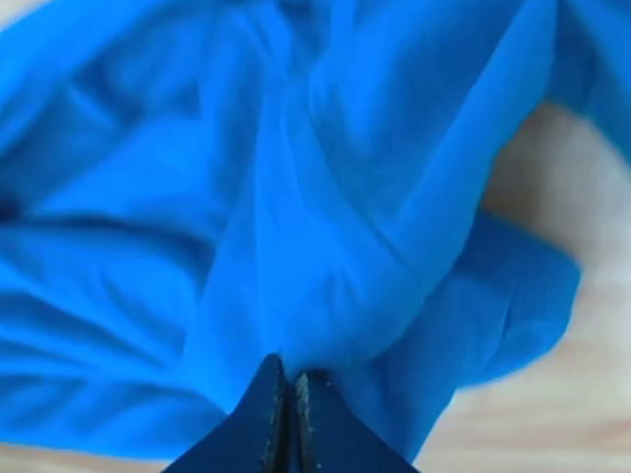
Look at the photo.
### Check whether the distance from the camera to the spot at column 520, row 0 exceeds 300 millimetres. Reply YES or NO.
NO

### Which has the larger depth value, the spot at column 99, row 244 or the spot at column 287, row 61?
the spot at column 99, row 244

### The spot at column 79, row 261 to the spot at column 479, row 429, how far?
140 millimetres

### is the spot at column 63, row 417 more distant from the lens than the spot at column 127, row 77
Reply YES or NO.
YES

